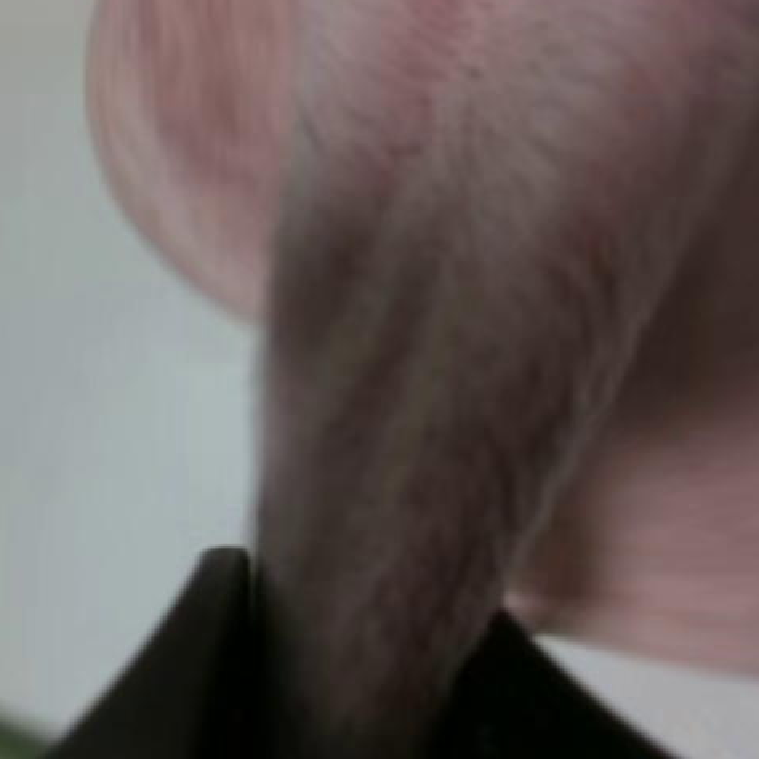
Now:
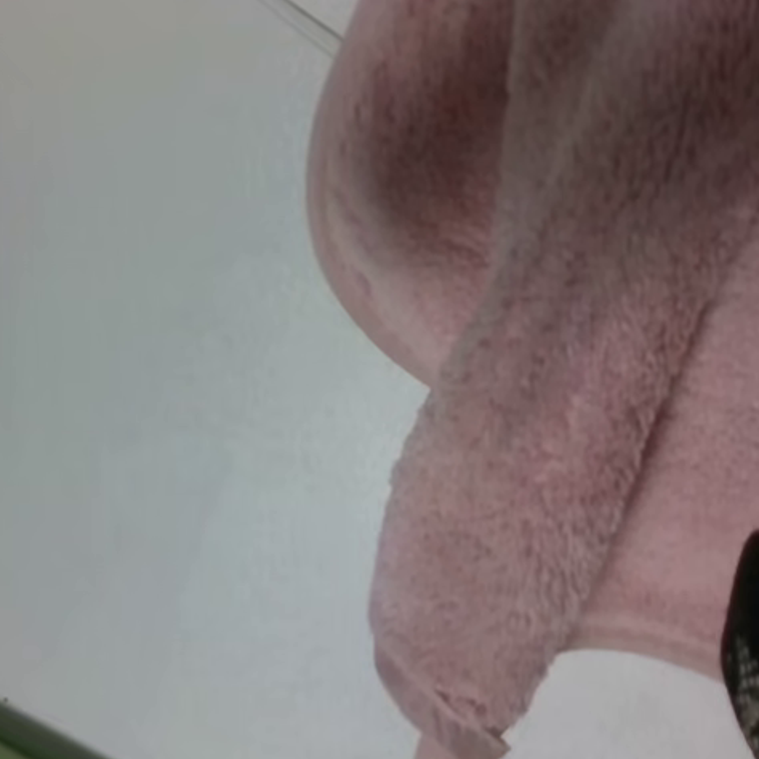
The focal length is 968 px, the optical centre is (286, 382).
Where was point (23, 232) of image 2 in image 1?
out of view
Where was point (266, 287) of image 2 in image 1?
[60, 208]
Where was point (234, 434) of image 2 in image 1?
[39, 363]
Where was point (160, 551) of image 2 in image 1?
out of view
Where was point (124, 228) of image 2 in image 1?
out of view
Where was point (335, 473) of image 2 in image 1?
[143, 399]
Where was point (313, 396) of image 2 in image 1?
[115, 322]
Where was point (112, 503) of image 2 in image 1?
out of view
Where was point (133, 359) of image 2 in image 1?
out of view
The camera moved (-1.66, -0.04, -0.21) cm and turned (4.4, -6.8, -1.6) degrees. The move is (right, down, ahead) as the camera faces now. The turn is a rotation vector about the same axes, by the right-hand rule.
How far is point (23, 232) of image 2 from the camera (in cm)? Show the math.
Same point in image 1: out of view, so can't triangulate
Depth ≈ 22.5 cm
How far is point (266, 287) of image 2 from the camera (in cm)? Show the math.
Same point in image 1: (60, 208)
Lens distortion: small
Without the rotation = (60, 208) rotated by (-4.4, 6.8, 1.6) degrees = (184, 282)
Shift in x = 184 - 266 = -82 px
Pixels from centre = 184 - 286 = -102 px
Depth = (focal length × move right - pixels from centre × move ahead) / shift = (968 × (-1.66) - (-102) × (-0.21)) / (-82) = (-1606.88 - 21.42) / (-82) = -1628.3 / (-82) = 19.9 cm
